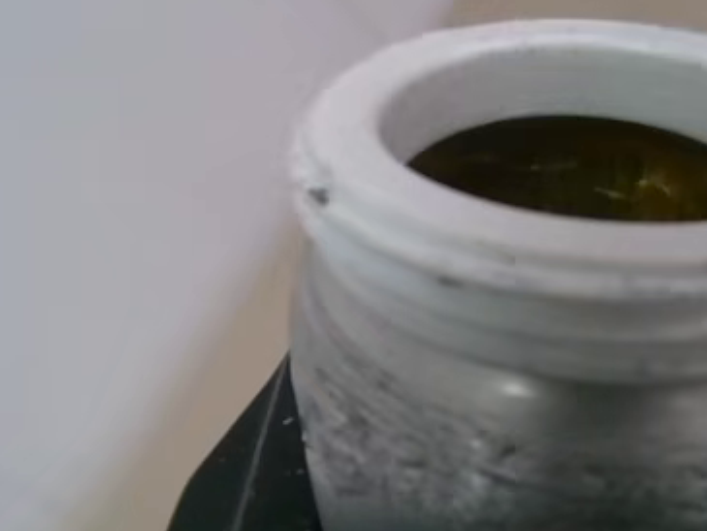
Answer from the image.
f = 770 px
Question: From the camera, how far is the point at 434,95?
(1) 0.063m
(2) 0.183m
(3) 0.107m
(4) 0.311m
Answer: (1) 0.063m

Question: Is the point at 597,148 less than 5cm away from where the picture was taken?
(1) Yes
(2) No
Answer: (2) No

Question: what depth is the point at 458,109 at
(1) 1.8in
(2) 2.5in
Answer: (2) 2.5in

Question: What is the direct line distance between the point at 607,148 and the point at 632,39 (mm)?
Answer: 10mm

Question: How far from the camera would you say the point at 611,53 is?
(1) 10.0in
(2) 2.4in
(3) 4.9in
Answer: (2) 2.4in

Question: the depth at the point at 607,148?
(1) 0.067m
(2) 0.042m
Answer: (1) 0.067m

